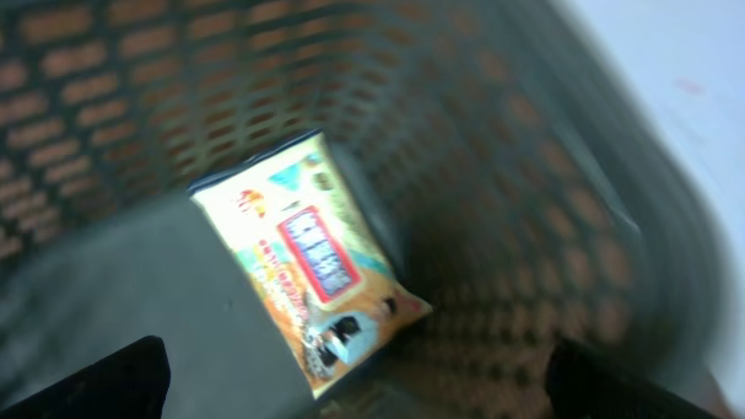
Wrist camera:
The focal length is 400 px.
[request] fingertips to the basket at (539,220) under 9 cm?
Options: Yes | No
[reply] No
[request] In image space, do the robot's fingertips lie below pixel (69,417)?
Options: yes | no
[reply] no
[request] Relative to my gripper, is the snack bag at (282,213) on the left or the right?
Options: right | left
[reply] left
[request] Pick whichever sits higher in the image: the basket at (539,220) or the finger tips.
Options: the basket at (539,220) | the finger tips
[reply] the basket at (539,220)
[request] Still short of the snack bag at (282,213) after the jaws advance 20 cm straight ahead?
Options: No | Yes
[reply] Yes
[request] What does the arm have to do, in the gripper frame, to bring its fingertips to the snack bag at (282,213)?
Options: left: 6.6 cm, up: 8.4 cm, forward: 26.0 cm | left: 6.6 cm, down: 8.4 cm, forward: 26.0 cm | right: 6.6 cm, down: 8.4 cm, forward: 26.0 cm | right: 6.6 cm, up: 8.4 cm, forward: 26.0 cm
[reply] left: 6.6 cm, down: 8.4 cm, forward: 26.0 cm
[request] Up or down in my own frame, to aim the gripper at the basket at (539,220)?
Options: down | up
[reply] down
